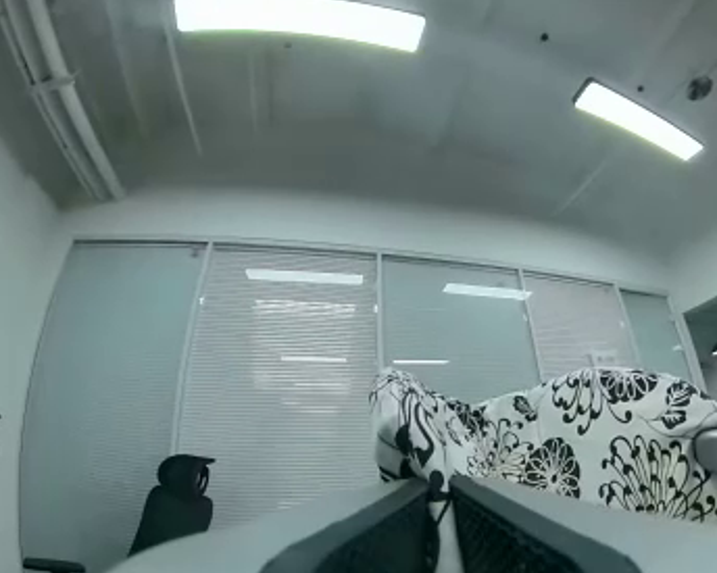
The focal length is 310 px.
what is distance of the spot at pixel (194,232) to the camera
Answer:
2.08 meters
what is distance of the spot at pixel (617,123) to the camera
Answer:
1.43 meters
what is distance of the spot at pixel (430,111) to the camera
Answer:
2.38 meters
what is distance of the spot at pixel (495,236) to the camera
Answer:
2.31 meters
